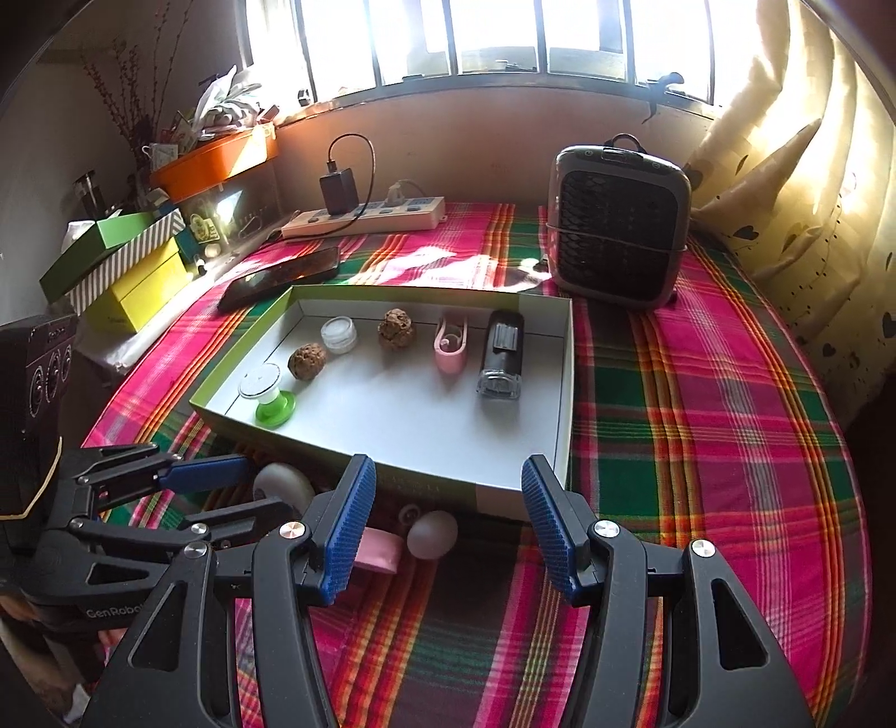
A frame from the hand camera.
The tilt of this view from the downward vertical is 46 deg.
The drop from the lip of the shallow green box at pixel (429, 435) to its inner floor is 3.5 centimeters.
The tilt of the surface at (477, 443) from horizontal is 0 deg.
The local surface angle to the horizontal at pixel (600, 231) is 81 deg.
